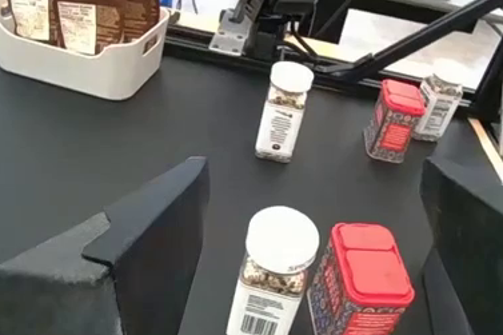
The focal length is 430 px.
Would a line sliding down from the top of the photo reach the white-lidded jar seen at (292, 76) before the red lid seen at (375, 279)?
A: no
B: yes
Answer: B
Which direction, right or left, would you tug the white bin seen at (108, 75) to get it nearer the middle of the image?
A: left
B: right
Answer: B
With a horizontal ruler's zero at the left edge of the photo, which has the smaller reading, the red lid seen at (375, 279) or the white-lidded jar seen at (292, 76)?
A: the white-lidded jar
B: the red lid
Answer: A
